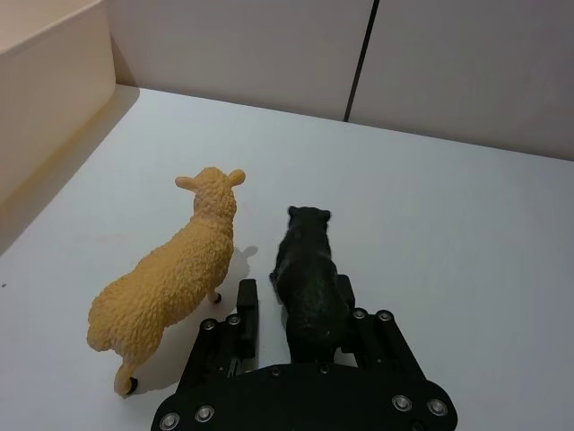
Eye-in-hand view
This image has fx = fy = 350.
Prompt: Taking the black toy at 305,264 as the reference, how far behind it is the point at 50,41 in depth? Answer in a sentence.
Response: Taking the black toy at 305,264 as the reference, the point at 50,41 is farther away by 2.0 inches.

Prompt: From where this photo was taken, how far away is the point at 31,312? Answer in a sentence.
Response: Looking through the camera, the point at 31,312 is about 6.5 inches away.

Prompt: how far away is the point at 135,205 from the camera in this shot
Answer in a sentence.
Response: The image puts the point at 135,205 at a depth of 8.8 inches.

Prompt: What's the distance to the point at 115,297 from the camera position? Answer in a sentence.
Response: The point at 115,297 sits 4.7 inches from the camera.

